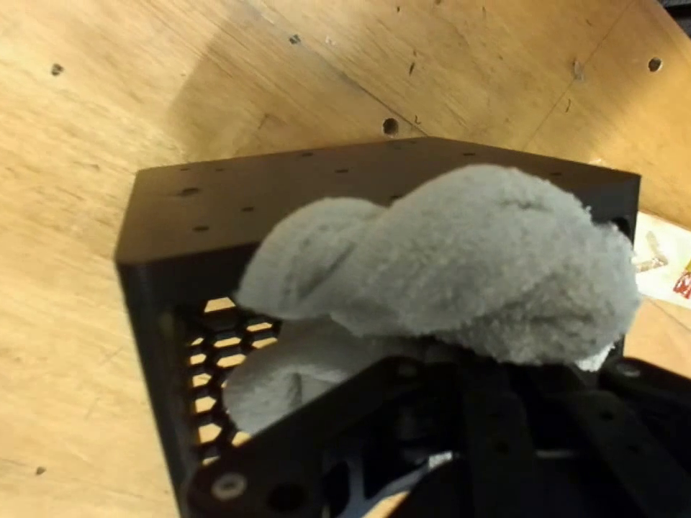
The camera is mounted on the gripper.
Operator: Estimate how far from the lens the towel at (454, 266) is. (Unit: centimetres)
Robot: ~11.4 centimetres.
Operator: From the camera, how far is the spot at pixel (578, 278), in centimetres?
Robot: ~11.3 centimetres.
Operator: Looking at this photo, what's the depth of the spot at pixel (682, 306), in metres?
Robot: ~0.379 metres.
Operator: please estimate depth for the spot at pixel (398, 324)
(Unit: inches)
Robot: ~4.8 inches.
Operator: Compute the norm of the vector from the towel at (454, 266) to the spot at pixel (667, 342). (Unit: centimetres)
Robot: ~39.0 centimetres.
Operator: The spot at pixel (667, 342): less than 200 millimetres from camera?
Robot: No.
